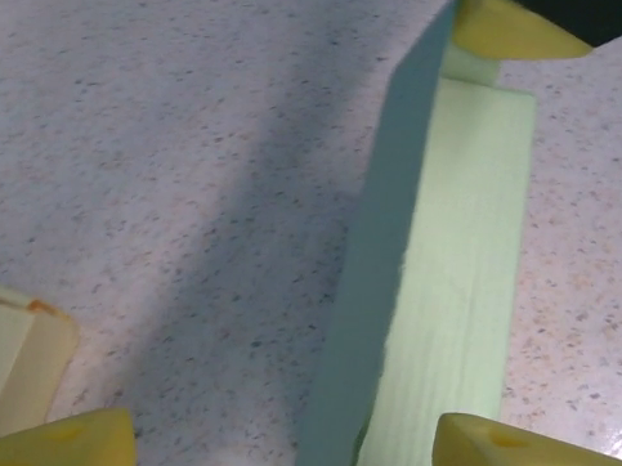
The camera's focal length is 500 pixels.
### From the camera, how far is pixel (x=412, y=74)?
The camera is 0.167 m from pixel (x=412, y=74).

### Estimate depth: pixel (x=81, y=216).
Its depth is about 0.279 m.

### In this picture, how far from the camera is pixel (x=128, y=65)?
Close to 0.320 m.

